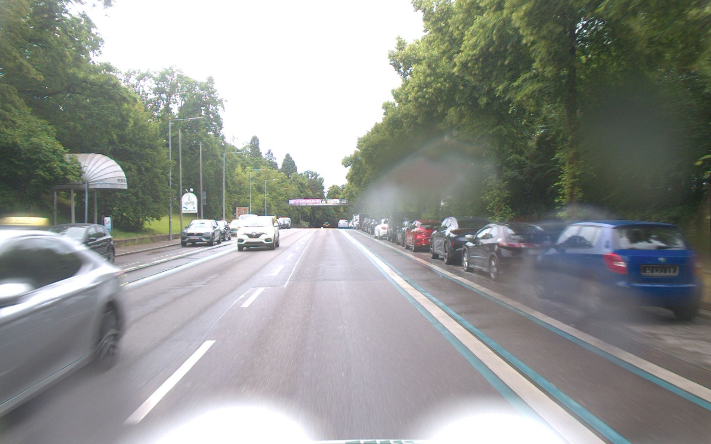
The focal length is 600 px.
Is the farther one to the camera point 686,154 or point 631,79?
point 686,154

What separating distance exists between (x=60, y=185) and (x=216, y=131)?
174 ft

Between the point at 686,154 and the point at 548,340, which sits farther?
the point at 686,154

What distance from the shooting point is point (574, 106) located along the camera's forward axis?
59.7 feet

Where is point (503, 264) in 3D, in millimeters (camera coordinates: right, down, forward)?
(3496, 1086, 14737)

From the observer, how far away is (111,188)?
3074cm

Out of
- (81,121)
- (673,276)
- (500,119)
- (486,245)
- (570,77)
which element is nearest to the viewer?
(673,276)

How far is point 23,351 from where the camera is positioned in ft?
14.4

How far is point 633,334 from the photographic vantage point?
8.11m

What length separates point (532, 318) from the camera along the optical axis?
363 inches

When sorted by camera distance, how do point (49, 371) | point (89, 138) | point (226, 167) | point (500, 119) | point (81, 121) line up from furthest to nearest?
point (226, 167), point (81, 121), point (89, 138), point (500, 119), point (49, 371)

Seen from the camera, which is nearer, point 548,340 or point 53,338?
point 53,338

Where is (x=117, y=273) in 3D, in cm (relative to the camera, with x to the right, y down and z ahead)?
(-265, 57, 651)

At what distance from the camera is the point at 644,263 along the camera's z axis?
893cm

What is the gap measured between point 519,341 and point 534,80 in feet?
42.3

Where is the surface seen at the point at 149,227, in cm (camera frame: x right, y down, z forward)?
(-1641, 70, 4630)

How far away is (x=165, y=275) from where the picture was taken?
17.0 meters

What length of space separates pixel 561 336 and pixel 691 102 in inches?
562

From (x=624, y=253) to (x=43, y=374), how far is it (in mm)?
7807

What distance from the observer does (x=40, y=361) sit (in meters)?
4.64

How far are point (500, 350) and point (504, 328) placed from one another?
4.42 feet

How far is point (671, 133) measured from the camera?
18.6 meters

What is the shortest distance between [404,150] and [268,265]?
21.9 meters
